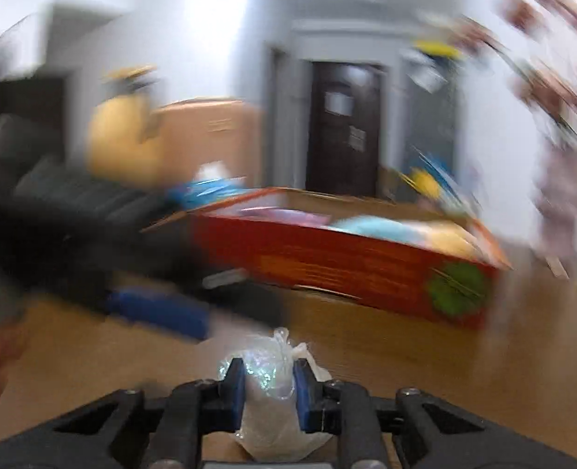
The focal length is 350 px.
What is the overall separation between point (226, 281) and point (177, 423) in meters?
0.055

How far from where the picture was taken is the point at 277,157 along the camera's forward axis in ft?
13.757

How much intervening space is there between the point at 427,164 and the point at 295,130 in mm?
2446

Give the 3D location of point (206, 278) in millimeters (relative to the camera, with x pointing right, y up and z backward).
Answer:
(-27, -14, -112)

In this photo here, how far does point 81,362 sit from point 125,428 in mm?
191

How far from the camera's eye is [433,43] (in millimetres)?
2728

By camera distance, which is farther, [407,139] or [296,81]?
[296,81]

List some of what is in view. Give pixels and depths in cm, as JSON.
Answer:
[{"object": "red cardboard box", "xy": [338, 267], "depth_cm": 32.7}]

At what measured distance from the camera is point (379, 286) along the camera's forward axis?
315 mm

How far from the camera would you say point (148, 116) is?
1.904 ft

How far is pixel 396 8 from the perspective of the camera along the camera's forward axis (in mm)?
3337

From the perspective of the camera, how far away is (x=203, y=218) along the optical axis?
377 mm

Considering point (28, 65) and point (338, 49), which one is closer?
point (28, 65)

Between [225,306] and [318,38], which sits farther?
[318,38]

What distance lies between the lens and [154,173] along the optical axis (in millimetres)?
652

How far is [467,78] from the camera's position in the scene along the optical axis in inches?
92.21

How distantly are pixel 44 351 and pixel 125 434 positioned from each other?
223 millimetres

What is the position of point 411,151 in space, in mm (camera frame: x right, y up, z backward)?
(1106, 774, -2928)
